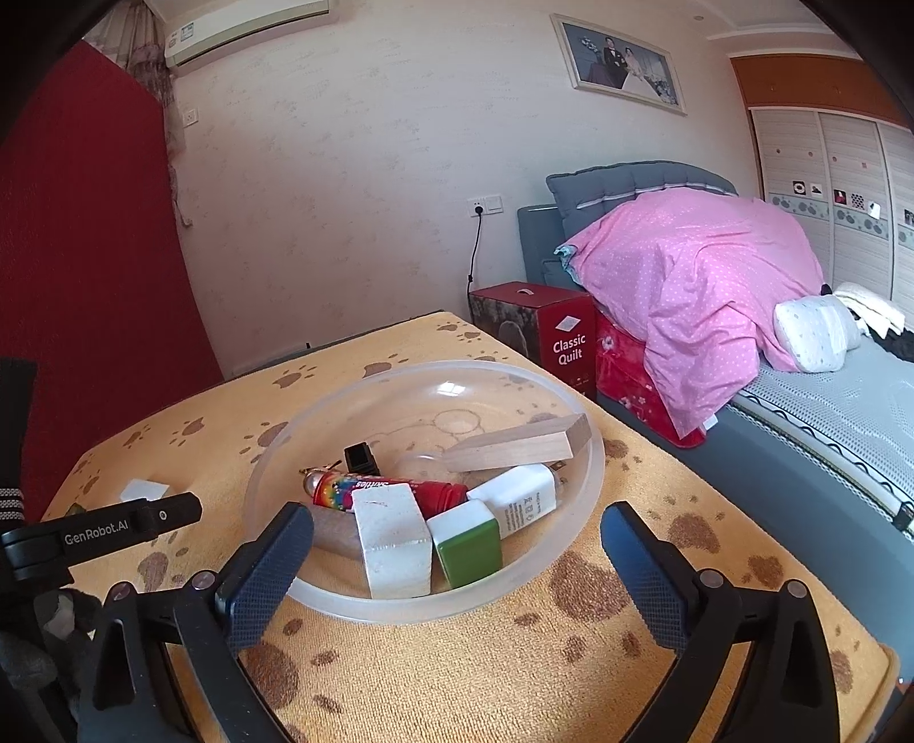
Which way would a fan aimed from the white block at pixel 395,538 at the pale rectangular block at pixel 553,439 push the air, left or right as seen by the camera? Right.
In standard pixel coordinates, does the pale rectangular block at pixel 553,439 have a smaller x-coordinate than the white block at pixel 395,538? No.
